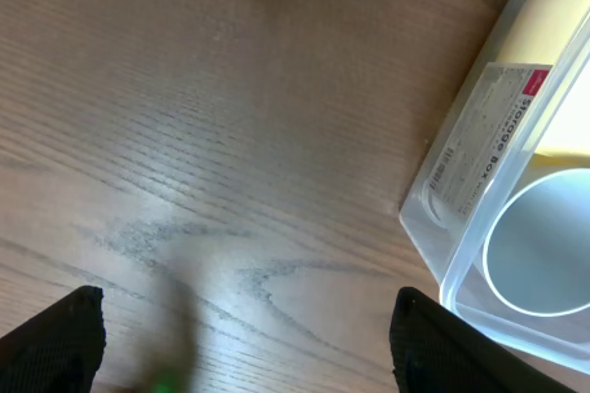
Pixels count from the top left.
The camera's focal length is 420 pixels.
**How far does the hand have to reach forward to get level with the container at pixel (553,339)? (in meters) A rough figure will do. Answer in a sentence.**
The gripper's remaining advance to be level with the container at pixel (553,339) is 0.08 meters.

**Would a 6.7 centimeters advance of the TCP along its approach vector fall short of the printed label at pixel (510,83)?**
Yes

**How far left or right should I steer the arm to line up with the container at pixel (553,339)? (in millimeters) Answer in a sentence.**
To be in line with the container at pixel (553,339), the fingertips should slide 158 millimeters to the right.

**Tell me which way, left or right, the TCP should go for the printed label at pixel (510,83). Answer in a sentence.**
To reach the printed label at pixel (510,83), the hand has to go right.

